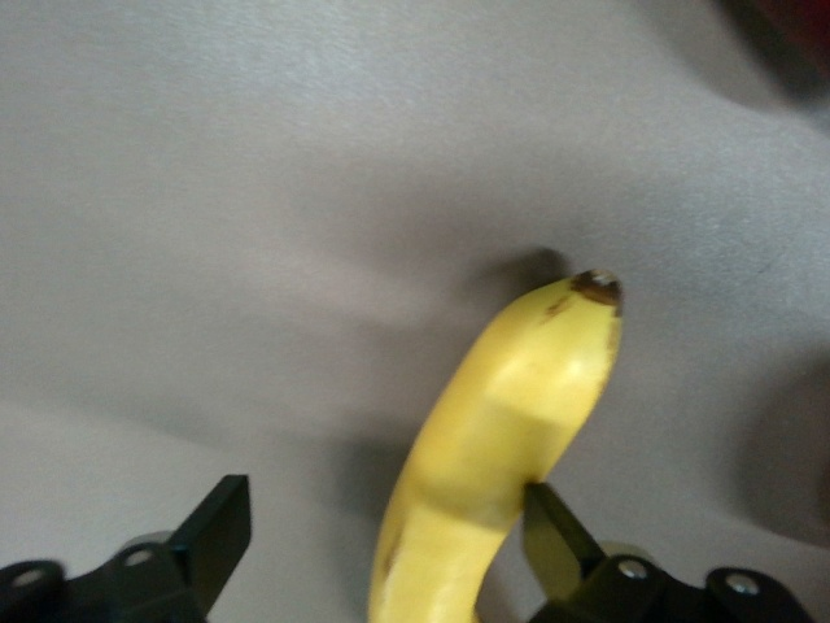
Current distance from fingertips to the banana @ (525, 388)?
6.6 cm
